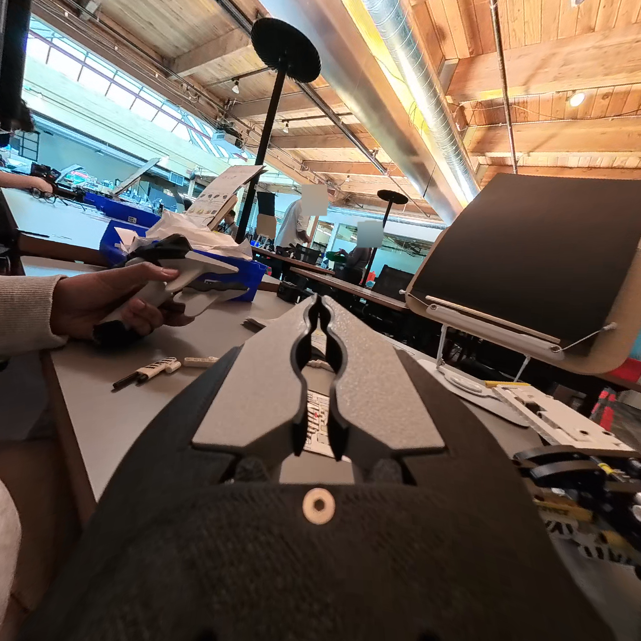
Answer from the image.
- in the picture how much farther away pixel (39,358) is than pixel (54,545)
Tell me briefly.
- Something like 0.3 ft.
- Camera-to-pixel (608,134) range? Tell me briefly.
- Approximately 10.3 ft.
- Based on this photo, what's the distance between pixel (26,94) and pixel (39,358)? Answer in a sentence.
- I get 22.9 ft.
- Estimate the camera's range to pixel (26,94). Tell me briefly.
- Estimated at 14.1 ft.
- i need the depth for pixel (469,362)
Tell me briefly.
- Maybe 6.8 ft.
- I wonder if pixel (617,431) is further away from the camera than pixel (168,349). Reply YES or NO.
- YES
